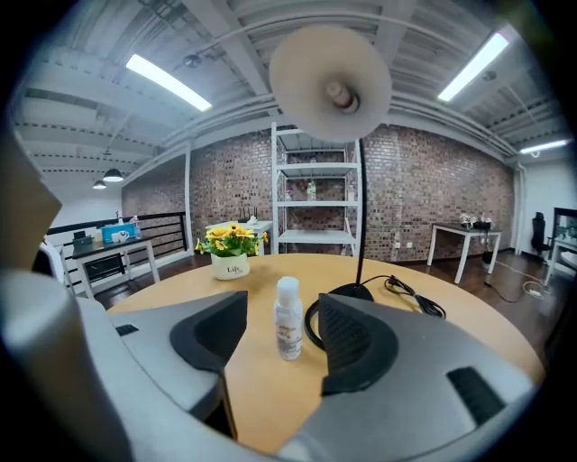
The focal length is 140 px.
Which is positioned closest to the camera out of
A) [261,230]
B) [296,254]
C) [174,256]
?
[296,254]

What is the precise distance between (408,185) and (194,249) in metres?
4.499

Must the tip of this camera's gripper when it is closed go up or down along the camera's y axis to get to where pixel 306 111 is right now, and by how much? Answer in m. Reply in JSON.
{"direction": "up", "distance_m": 0.221}

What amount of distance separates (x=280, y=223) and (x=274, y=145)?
3.940ft

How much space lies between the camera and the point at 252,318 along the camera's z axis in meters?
0.259

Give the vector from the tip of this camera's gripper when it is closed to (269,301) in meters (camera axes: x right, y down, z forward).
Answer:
(-0.035, 0.143, 0.213)

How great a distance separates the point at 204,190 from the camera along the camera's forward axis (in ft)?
8.607

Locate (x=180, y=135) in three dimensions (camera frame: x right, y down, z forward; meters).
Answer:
(-2.237, -1.914, 2.154)

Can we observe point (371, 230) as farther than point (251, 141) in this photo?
No

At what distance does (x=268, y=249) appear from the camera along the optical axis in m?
2.471

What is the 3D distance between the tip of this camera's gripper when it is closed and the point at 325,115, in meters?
0.235

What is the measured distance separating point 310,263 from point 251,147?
2.456 m

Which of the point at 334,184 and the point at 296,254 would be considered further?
the point at 334,184

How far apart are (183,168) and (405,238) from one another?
16.066 ft

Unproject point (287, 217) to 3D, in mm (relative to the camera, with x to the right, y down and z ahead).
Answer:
(28, -140, 2268)

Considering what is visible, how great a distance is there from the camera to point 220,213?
8.503 ft

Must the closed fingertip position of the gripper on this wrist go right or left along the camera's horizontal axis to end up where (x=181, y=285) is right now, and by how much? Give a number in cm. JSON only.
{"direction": "left", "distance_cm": 33.5}

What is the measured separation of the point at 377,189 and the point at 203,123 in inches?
131.31

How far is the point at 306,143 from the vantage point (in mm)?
1750

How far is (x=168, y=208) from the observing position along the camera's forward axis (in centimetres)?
299.2

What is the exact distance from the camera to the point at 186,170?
2.488 m

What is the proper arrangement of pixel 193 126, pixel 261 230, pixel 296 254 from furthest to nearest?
pixel 193 126
pixel 261 230
pixel 296 254

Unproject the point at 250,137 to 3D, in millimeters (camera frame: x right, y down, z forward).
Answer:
(-662, -1650, 2256)

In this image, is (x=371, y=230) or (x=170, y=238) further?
(x=170, y=238)

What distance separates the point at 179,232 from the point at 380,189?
4176 mm

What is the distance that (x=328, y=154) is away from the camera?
6.525 ft

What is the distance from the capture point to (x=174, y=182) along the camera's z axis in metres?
2.847
